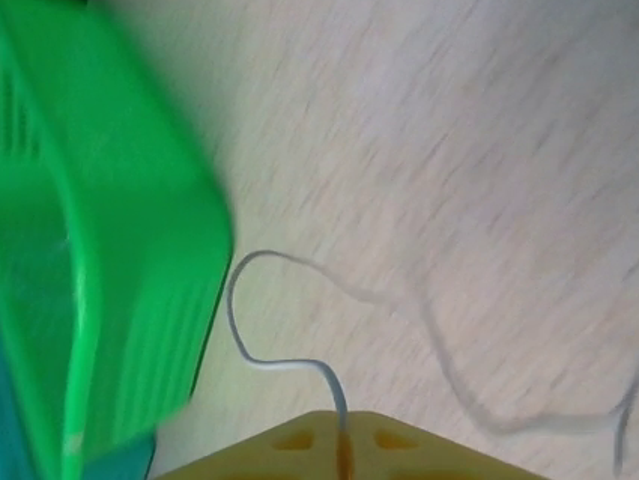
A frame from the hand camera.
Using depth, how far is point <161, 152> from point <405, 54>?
0.181 m
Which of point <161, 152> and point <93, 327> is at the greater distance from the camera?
Point <161, 152>
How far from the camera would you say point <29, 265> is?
0.540 m
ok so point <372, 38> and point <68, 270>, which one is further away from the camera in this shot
Point <68, 270>
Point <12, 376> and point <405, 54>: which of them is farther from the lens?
Point <12, 376>
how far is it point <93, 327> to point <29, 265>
0.307 m
